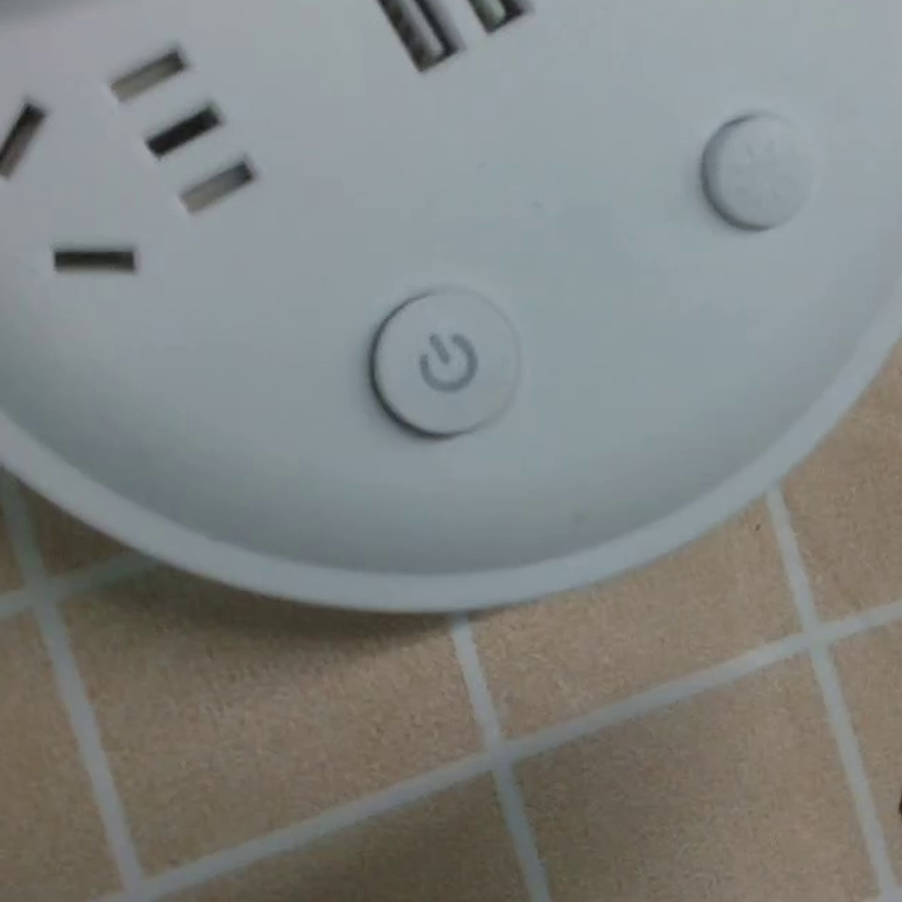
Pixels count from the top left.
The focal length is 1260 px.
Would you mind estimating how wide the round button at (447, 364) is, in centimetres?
Something like 1.5 centimetres.
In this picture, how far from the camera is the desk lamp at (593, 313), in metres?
Roughly 0.135 metres from the viewpoint.
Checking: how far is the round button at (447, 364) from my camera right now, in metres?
Looks like 0.130 metres.
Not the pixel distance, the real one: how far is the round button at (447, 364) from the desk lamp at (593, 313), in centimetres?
They're about 1.7 centimetres apart.
